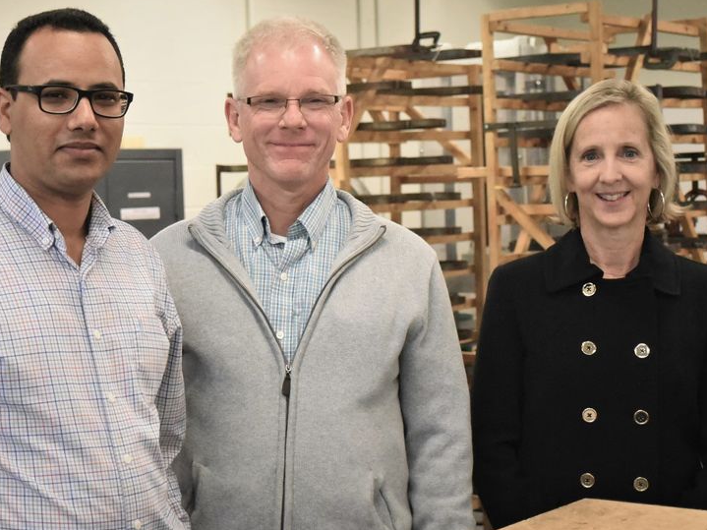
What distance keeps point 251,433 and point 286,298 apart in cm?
28

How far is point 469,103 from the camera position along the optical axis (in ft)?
23.0

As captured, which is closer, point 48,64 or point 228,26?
point 48,64

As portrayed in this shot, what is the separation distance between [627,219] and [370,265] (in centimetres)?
62

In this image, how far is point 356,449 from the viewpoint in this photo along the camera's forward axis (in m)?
2.08

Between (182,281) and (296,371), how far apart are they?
317mm

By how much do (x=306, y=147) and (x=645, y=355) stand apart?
2.93 ft

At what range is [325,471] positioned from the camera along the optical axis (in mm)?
2075

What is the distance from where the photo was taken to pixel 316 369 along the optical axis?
2.09 m

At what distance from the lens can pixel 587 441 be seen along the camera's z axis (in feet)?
7.73

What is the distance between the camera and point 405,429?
226cm

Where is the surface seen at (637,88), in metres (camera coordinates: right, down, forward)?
(0.65, -0.40, 2.44)

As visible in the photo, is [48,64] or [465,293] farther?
[465,293]

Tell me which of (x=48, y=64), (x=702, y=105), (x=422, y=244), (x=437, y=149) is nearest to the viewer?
(x=48, y=64)

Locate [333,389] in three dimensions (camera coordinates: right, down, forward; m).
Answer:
(-0.04, 0.25, 2.09)

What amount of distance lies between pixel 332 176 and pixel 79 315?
508cm

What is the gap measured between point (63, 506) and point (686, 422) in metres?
1.38

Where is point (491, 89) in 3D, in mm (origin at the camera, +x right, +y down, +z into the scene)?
(812, -1034, 6238)

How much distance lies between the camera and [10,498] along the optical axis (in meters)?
1.68

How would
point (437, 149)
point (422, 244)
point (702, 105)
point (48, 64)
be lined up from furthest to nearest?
point (437, 149) → point (702, 105) → point (422, 244) → point (48, 64)

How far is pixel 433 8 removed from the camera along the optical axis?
9.92 m

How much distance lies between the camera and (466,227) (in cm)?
986

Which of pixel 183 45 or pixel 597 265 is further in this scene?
pixel 183 45
